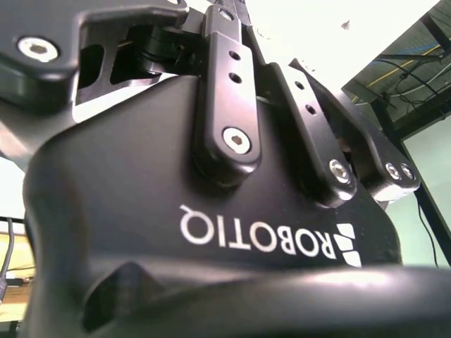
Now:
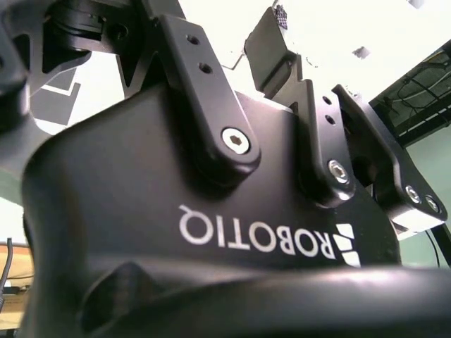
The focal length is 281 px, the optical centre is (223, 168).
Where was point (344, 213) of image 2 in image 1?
on the gripper
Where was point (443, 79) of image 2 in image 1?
[440, 74]
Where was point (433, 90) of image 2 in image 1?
[431, 85]
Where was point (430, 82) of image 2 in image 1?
[428, 77]
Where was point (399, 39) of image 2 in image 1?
[381, 11]
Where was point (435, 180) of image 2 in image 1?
[432, 174]
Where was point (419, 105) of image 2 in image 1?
[417, 100]
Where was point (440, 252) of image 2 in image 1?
[437, 244]
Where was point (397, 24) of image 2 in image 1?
out of view
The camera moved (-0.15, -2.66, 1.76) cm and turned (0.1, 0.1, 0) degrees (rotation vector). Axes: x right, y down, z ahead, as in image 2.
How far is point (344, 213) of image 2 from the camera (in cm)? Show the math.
In image 1: it moves with the camera, so can't triangulate
Depth ≈ 9.1 cm
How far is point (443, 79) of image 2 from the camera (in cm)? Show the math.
In image 1: (440, 74)
Lens distortion: small
With the camera's turn undone = (440, 74) rotated by (-0.1, -0.1, 0) degrees = (439, 75)
Disparity in x = 439 - 443 = -4 px, too small to triangulate
Depth ≈ 115.0 cm
